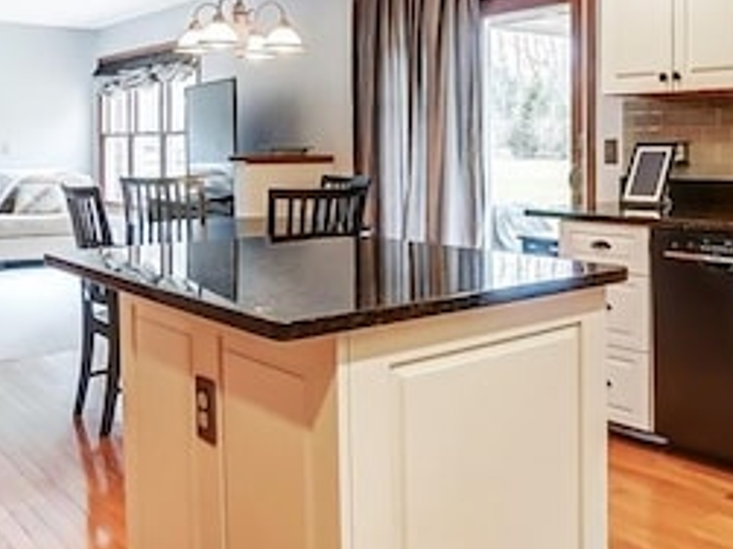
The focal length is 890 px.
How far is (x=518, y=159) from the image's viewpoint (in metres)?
4.74

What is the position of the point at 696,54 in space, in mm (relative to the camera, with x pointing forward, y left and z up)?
(3272, -1299, 868)

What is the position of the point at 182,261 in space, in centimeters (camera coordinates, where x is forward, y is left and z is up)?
(233, 43, 4)

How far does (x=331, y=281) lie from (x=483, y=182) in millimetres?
3015

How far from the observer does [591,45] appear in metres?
4.09

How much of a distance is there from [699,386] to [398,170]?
263 centimetres

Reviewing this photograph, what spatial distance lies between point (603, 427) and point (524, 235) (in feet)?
9.37

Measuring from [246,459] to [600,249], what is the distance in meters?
2.04

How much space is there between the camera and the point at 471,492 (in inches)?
68.8

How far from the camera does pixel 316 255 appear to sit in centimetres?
237

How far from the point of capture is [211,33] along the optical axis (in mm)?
3838

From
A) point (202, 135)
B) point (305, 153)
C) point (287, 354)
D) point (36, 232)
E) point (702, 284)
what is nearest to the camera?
point (287, 354)

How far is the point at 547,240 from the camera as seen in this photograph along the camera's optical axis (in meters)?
4.58

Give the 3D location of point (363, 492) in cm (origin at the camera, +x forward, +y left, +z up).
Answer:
(160, -1, -36)

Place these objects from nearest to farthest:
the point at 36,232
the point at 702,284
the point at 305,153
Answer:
the point at 702,284, the point at 305,153, the point at 36,232

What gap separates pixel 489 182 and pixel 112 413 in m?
2.11

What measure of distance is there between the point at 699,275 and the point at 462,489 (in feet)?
5.57

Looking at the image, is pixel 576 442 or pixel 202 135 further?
pixel 202 135

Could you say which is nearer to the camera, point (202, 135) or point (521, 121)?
point (521, 121)

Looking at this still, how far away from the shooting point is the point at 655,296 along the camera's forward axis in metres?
3.25

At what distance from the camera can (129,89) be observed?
9.88m

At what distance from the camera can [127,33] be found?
9.87 metres

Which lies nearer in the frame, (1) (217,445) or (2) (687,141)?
(1) (217,445)
